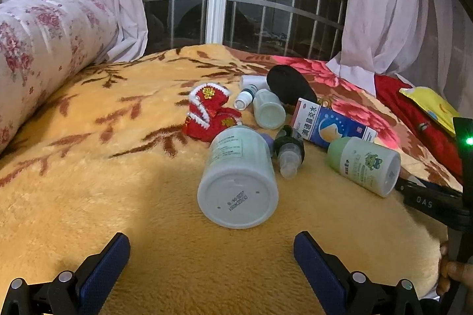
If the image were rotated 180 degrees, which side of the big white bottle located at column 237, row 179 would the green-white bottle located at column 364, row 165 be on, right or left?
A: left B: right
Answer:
A
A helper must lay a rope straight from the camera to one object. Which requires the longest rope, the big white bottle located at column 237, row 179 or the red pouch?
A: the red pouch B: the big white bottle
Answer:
A
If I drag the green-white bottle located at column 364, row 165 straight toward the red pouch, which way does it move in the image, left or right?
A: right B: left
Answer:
B
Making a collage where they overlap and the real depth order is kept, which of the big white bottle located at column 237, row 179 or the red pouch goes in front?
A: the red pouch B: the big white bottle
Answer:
B
